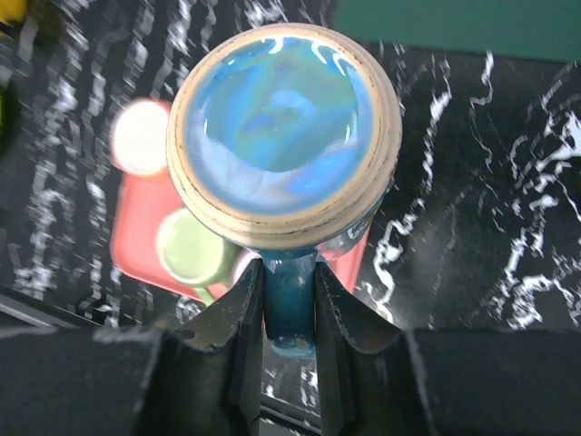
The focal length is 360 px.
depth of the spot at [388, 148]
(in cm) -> 11
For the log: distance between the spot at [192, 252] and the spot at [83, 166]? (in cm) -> 26
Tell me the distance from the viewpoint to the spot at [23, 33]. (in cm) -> 50
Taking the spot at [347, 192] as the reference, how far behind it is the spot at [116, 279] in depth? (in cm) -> 36
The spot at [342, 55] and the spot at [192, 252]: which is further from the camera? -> spot at [192, 252]
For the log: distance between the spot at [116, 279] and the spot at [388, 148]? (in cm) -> 46
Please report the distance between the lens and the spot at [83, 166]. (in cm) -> 48
